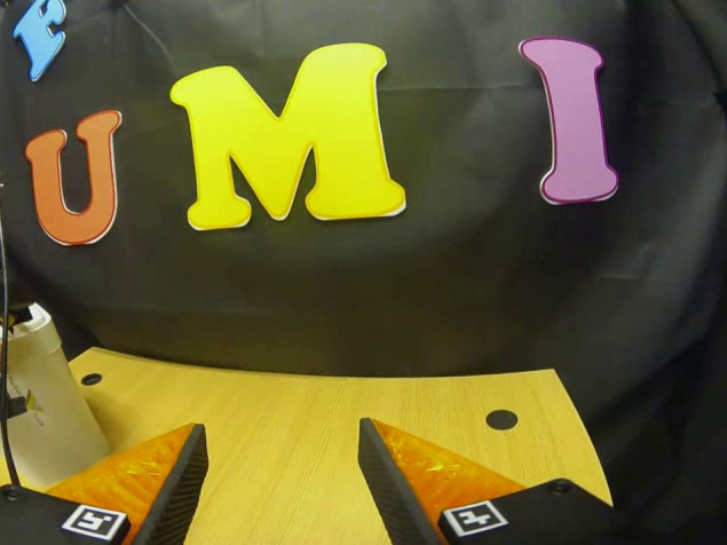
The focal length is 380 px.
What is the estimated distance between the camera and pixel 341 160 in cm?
51.2

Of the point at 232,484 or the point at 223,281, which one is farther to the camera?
the point at 223,281

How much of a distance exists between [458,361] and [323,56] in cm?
62.8

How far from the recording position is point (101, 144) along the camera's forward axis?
534 mm

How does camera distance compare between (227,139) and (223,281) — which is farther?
(223,281)

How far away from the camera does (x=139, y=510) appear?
2.67 inches

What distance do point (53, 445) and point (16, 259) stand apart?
64.6 centimetres

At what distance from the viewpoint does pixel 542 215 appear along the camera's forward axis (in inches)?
20.09

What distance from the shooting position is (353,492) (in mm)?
415

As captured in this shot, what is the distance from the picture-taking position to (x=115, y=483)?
0.255 feet

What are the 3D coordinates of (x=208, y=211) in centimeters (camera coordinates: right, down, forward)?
(-25.1, -11.5, 55.4)

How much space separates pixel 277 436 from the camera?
0.53m

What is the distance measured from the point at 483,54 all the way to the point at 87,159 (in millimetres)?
758

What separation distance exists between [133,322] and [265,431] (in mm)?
394

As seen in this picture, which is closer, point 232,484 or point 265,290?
point 232,484

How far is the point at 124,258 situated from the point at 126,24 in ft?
1.87

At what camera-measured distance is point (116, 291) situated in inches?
24.61

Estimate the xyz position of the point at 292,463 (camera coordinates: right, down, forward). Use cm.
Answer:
(-9.0, 32.2, 46.9)

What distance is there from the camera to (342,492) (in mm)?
415

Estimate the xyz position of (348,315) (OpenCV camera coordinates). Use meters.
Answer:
(-0.024, 0.082, 0.612)

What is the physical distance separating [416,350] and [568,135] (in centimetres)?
48.3
